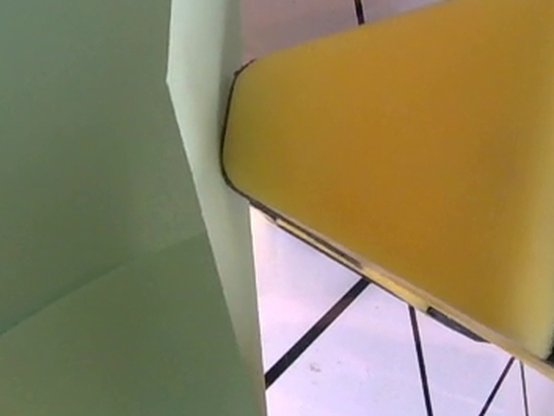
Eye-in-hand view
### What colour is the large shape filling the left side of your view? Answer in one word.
Green

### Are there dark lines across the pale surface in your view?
Yes, several dark lines run across the pale surface.

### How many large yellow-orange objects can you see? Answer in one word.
One

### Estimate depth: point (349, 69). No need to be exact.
65 millimeters.

